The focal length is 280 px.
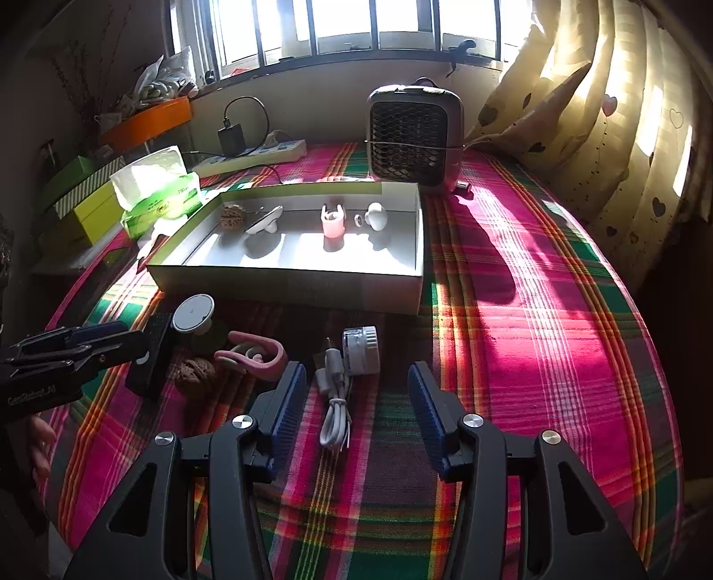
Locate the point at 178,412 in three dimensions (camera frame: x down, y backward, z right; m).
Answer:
(0.075, -0.144, -0.116)

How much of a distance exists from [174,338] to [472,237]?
0.923 ft

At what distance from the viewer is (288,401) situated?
87mm

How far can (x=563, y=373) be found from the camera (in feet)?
0.457

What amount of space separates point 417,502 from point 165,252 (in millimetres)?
289

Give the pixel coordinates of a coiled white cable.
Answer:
(334, 411)

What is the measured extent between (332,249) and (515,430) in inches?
7.98

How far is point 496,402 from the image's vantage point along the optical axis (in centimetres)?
13.6

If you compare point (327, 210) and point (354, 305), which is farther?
point (327, 210)

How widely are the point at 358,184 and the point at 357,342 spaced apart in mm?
187

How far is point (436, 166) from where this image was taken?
0.271 m

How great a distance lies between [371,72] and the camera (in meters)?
0.451

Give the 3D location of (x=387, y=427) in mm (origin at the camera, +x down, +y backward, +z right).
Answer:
(68, -135, 18)

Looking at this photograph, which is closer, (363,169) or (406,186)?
(406,186)

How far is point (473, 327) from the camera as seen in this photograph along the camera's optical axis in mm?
174

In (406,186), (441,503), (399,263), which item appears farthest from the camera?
(406,186)

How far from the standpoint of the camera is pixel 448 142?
9.71 inches

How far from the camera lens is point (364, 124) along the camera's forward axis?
0.541 meters
